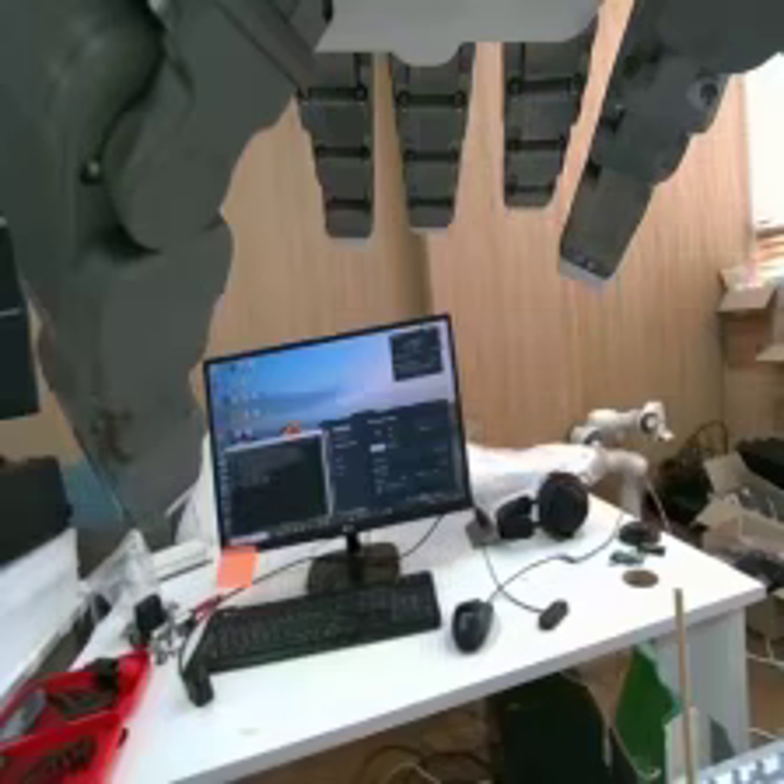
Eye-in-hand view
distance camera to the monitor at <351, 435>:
40.6 inches
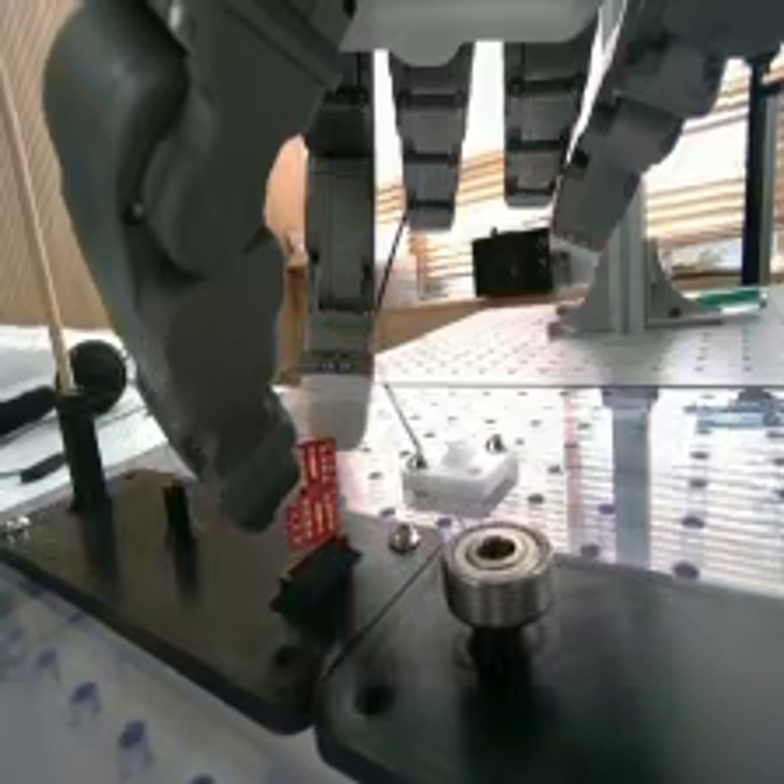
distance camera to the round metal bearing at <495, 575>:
3.7 inches
